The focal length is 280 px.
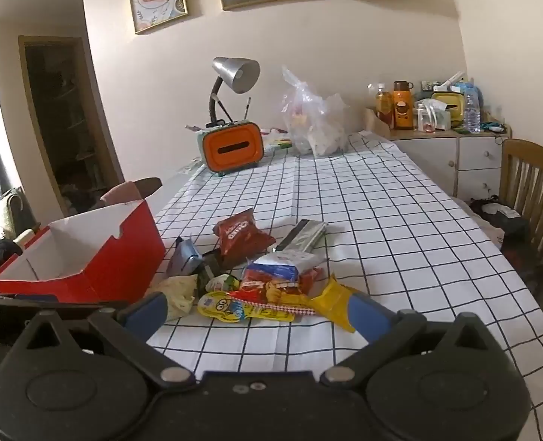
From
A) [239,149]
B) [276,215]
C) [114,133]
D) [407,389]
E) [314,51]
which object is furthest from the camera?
[114,133]

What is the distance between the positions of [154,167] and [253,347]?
1.222 m

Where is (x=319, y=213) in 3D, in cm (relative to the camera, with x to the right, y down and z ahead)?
(9.4, -1.3, 54.0)

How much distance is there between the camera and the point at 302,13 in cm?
98.2

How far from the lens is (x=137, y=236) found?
0.400m

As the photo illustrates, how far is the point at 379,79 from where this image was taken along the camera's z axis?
3.572 feet

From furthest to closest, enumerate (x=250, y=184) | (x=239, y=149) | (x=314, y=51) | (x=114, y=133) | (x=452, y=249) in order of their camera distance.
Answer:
(x=114, y=133) > (x=314, y=51) > (x=239, y=149) > (x=250, y=184) > (x=452, y=249)

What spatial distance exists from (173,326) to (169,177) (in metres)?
0.801

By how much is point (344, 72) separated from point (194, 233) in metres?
0.997

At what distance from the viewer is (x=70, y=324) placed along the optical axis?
69 millimetres

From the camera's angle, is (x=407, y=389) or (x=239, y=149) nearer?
(x=407, y=389)

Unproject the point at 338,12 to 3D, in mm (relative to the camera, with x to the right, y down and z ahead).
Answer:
(310, -936, 972)

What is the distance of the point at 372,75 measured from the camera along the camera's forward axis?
1.083m

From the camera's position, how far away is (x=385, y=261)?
1.219ft

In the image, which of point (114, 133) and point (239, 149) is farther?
point (114, 133)

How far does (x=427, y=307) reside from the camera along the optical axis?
0.277m

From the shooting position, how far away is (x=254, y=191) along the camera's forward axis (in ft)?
2.327

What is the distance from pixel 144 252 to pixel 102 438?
0.421 m

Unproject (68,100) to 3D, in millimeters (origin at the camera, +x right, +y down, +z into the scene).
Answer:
(-2102, -1284, 2148)

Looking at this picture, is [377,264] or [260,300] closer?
[260,300]

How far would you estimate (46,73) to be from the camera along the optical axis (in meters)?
2.045

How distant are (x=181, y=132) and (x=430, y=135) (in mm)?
1077
